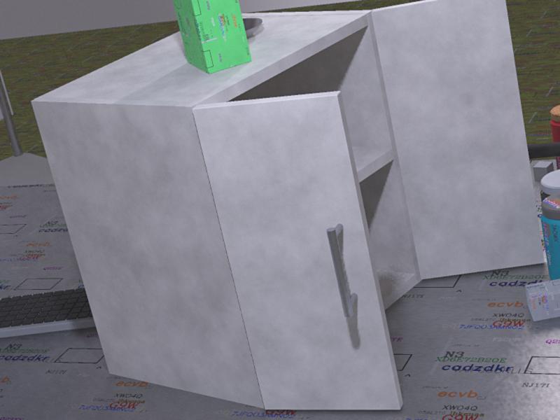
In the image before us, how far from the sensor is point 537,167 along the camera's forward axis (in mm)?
2229

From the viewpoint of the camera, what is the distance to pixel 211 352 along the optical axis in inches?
68.22

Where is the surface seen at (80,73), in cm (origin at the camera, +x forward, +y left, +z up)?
(679.8, 102.7, 70.6)

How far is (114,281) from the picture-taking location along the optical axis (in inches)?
70.93

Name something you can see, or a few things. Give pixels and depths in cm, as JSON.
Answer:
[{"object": "block", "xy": [542, 169], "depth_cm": 222.5}]

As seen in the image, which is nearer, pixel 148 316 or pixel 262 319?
pixel 262 319

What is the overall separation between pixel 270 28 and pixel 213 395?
0.518 meters

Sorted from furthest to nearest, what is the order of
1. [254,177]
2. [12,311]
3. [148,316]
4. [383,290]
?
[12,311] > [383,290] > [148,316] > [254,177]

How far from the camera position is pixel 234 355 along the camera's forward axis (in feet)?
5.600

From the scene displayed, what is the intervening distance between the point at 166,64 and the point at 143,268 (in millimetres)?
280

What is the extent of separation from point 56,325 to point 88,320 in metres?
0.054

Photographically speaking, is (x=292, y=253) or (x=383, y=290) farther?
(x=383, y=290)

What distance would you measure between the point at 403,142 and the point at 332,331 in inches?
15.03

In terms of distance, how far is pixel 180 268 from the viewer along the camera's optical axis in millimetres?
1701

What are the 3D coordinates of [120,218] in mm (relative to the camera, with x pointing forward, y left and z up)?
(1737, 211, -11)

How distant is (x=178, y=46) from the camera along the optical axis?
6.140 feet

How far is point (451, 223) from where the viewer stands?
1928 mm

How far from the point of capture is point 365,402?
164.8cm
